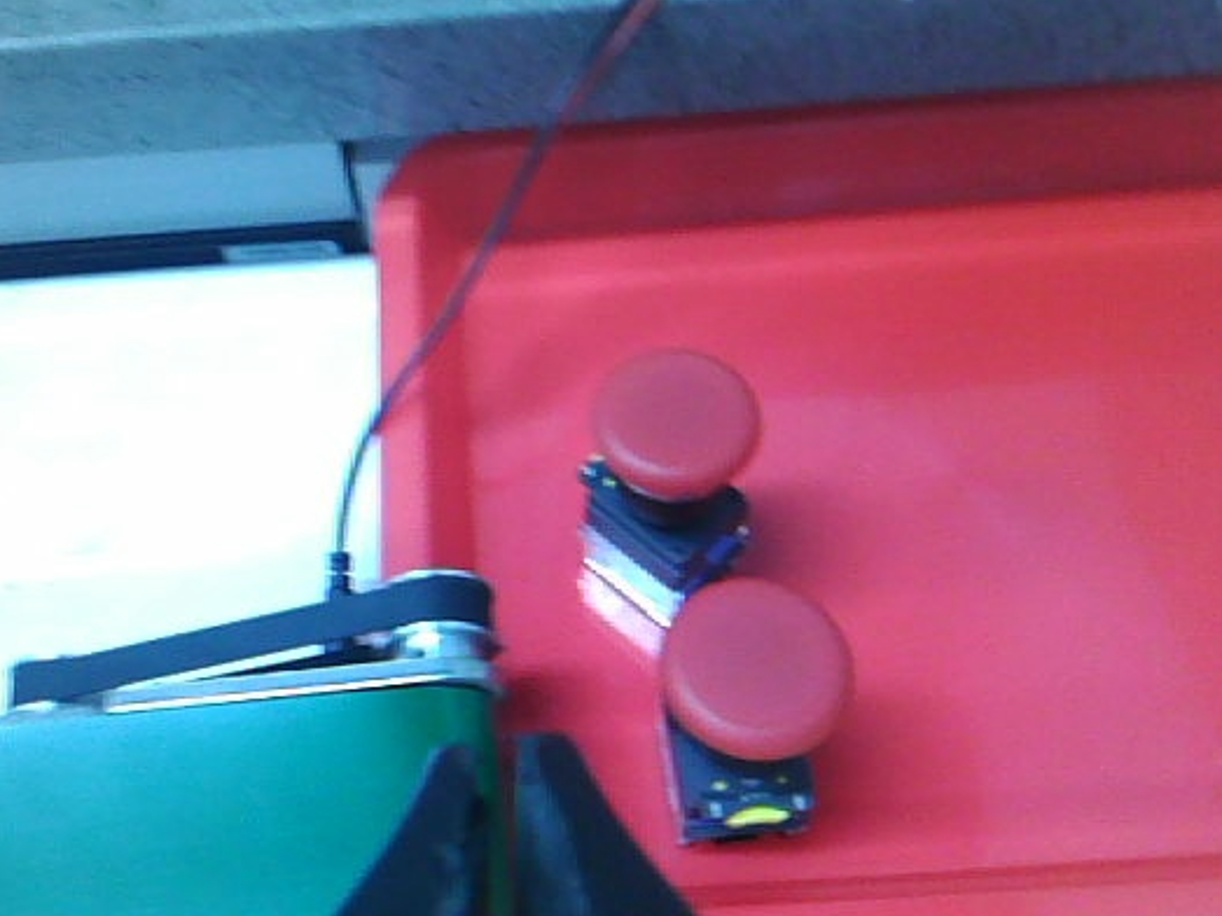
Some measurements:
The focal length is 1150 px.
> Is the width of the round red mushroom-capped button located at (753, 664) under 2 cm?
no
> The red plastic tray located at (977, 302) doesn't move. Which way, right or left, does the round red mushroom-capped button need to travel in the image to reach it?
right
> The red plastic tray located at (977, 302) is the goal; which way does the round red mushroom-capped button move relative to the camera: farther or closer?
farther
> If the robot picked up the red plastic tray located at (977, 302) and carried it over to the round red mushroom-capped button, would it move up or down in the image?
down
